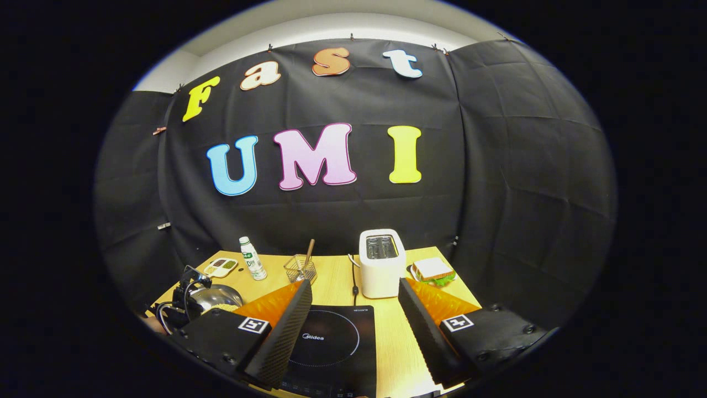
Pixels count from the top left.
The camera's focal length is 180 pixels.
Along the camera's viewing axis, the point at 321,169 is 31 inches out.
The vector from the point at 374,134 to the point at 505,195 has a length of 28 inches.
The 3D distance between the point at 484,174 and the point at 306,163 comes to 35 inches.
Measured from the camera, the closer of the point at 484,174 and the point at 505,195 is the point at 505,195.
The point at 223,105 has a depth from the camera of 25 inches.
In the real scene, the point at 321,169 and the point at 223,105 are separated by 29 inches, point to point.
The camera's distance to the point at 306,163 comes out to 31 inches.
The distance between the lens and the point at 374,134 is 30 inches.
